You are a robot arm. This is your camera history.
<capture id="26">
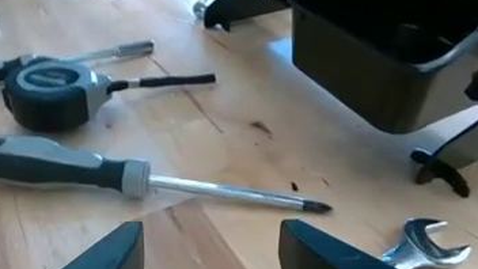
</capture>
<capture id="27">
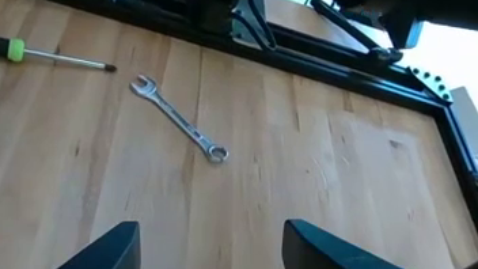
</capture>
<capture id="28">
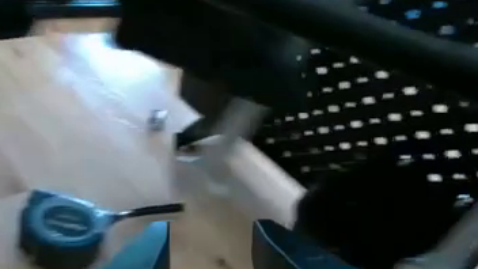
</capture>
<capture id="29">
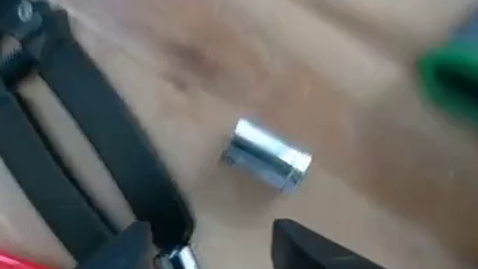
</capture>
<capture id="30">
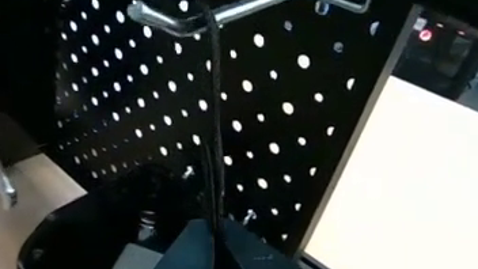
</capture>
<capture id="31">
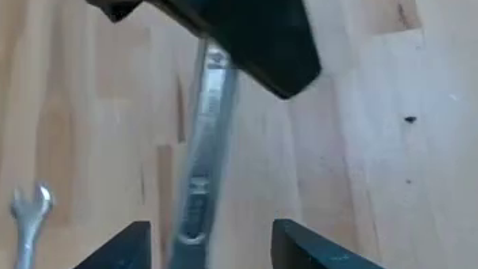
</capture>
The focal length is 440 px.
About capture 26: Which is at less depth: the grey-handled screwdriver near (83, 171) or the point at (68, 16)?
the grey-handled screwdriver near (83, 171)

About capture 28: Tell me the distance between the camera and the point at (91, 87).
52.6 centimetres

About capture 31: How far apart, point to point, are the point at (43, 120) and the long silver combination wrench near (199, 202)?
22.9 centimetres

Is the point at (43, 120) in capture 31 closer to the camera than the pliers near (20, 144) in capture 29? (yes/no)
no

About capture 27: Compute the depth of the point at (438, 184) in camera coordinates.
59.7 centimetres

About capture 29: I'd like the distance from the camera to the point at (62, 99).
15.1 centimetres

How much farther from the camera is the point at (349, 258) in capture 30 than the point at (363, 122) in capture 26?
17.2 centimetres

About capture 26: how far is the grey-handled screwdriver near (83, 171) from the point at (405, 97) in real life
16.4 centimetres

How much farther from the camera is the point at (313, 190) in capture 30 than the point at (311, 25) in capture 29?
6.5 centimetres

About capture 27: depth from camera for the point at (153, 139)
45.8 centimetres

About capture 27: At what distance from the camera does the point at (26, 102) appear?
42.2 centimetres

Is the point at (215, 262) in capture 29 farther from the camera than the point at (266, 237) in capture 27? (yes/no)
no

